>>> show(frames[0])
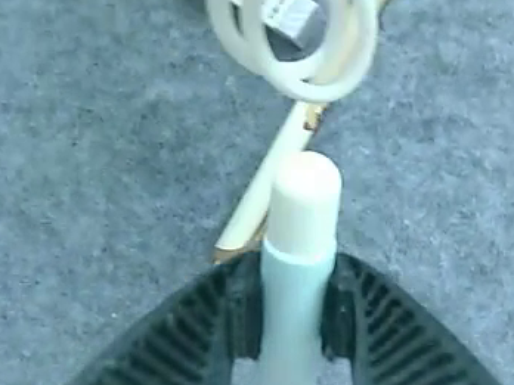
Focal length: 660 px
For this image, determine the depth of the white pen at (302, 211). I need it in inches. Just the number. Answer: 4.6
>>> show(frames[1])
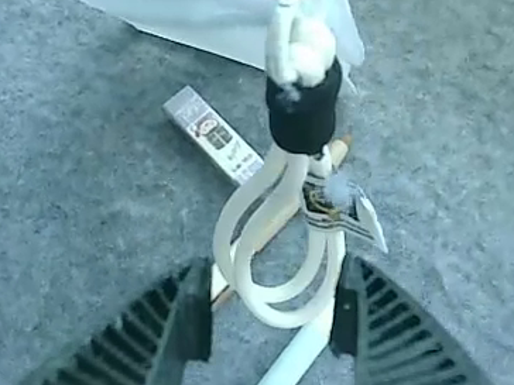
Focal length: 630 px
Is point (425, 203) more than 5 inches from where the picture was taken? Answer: Yep.
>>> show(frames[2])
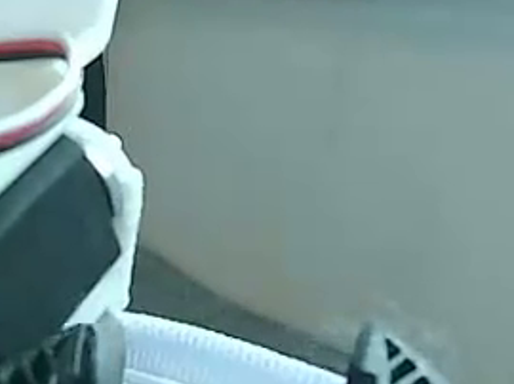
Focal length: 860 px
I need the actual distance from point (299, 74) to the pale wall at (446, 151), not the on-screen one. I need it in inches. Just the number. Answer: 4.4
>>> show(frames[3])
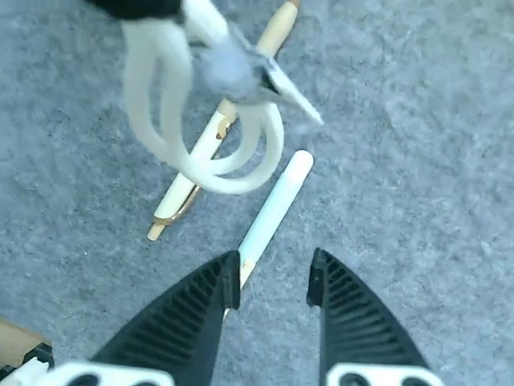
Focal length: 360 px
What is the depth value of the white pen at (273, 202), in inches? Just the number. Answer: 7.3
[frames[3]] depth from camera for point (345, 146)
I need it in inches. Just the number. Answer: 7.3
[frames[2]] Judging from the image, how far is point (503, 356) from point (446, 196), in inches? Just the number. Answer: 3.6
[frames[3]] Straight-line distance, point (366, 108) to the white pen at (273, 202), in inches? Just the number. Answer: 2.6
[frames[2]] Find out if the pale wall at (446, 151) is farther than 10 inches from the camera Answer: Yep.
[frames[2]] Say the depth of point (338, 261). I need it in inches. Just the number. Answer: 22.0
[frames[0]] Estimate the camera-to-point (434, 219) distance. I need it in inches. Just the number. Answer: 9.0
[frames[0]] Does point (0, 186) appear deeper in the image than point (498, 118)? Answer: Yep.
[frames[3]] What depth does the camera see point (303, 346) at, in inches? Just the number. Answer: 7.9
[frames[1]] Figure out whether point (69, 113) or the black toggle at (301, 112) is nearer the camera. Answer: black toggle at (301, 112)
